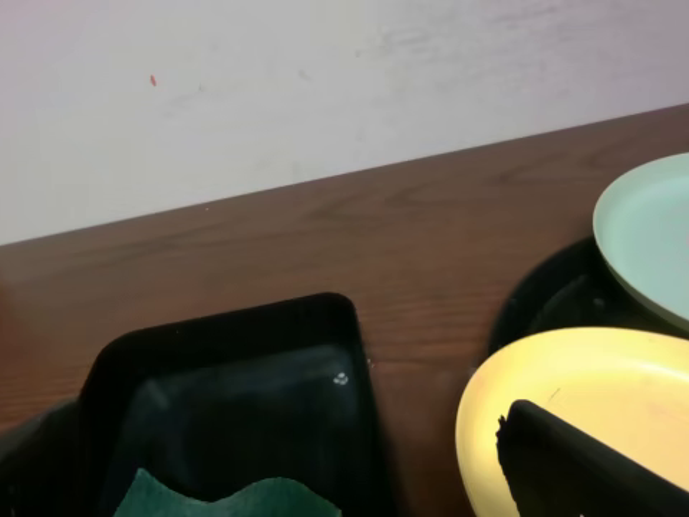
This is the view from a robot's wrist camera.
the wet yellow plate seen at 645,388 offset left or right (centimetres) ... 18.4 to the right
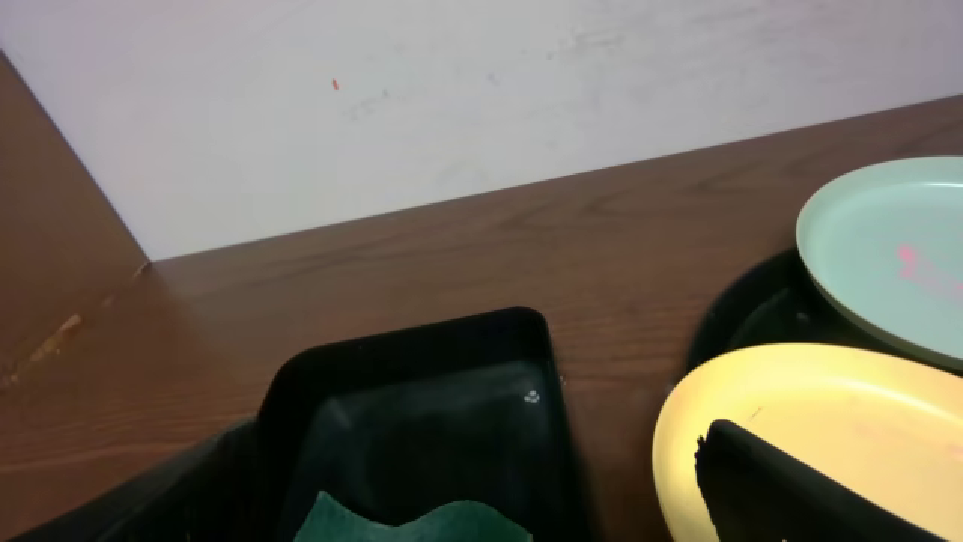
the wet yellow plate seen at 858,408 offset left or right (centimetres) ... 18.7 to the right
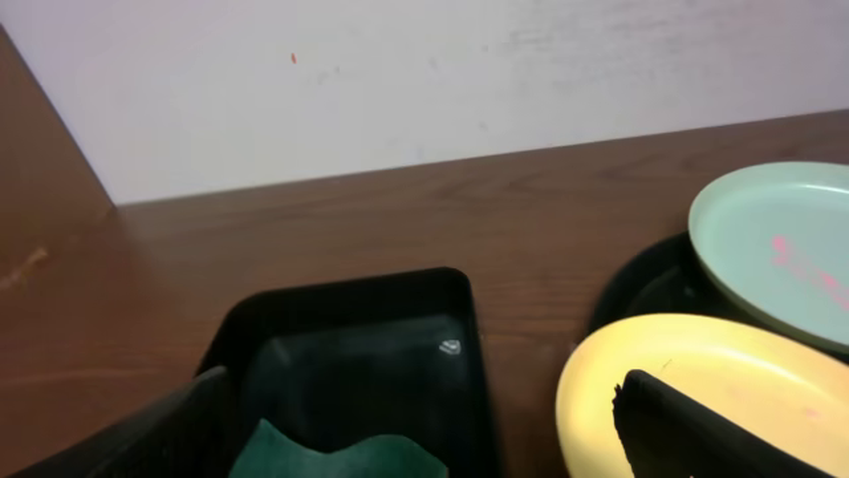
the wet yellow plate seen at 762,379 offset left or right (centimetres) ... 19.2 to the right
